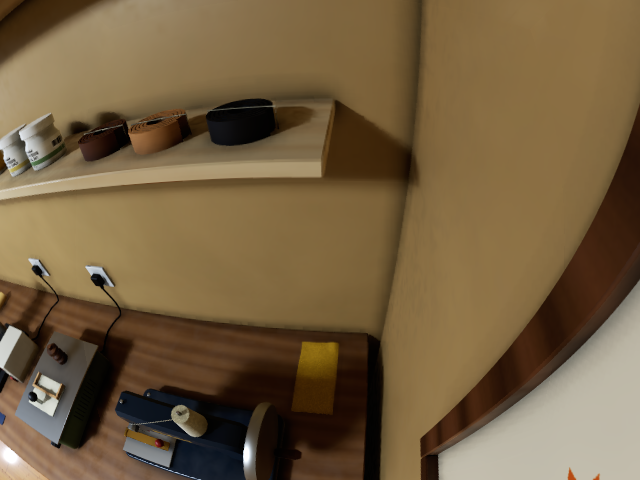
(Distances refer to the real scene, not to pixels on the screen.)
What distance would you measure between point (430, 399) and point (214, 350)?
26.41 inches

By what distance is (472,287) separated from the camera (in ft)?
0.70

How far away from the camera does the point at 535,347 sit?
0.09 meters

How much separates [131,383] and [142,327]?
19.8 cm

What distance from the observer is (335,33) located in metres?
0.35

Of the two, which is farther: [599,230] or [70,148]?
[70,148]

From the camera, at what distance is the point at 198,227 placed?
0.62 metres

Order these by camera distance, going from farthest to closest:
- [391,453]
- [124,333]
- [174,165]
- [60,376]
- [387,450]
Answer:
[124,333], [60,376], [387,450], [391,453], [174,165]

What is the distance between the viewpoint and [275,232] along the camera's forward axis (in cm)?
60.8

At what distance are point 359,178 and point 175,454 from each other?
0.71 m

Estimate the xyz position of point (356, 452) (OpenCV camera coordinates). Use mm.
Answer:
(82, 478, 584)

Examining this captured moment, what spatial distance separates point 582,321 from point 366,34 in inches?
16.27

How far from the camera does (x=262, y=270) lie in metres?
0.69

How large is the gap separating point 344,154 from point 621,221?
1.479 ft

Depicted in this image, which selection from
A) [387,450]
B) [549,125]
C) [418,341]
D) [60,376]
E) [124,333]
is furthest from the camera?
[124,333]

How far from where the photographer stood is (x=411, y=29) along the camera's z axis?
338 millimetres

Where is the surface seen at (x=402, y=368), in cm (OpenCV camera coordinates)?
(13.8, 21.5, 47.8)

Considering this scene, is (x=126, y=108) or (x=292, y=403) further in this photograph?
(x=292, y=403)

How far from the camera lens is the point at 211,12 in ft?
1.11

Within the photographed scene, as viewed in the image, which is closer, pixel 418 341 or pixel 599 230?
pixel 599 230

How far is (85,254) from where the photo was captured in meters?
0.74

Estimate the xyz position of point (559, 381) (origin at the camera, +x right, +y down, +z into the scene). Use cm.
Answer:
(8.7, 5.2, 8.2)
